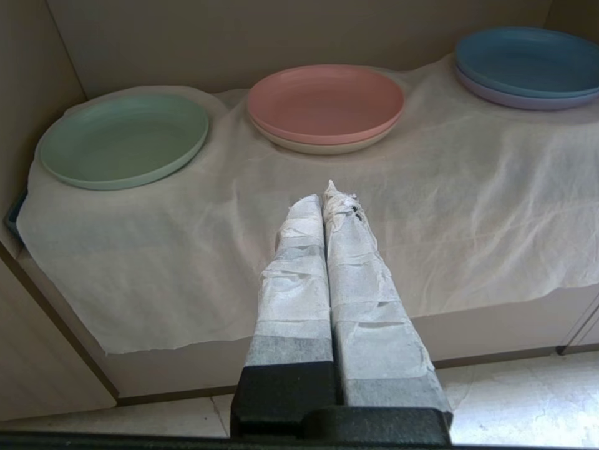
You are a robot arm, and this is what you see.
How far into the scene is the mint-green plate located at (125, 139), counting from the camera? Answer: 49.7cm
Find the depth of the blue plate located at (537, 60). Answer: 55.3cm
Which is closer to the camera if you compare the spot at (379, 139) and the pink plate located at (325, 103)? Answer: The spot at (379, 139)
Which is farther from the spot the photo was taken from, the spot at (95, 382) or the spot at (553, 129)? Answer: The spot at (95, 382)
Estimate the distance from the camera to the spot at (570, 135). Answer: 45.6cm
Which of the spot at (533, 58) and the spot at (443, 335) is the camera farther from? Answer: The spot at (443, 335)
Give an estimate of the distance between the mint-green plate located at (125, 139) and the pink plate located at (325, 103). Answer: 25.9cm
